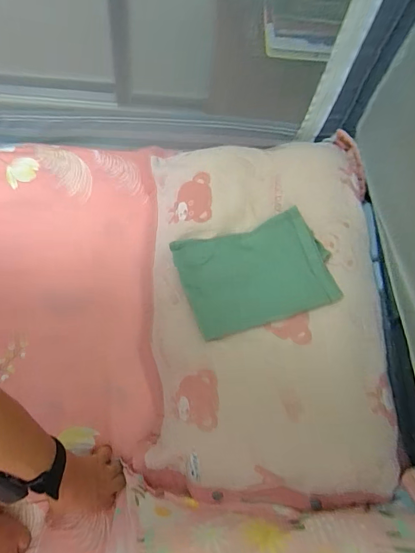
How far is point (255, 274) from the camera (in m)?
0.478
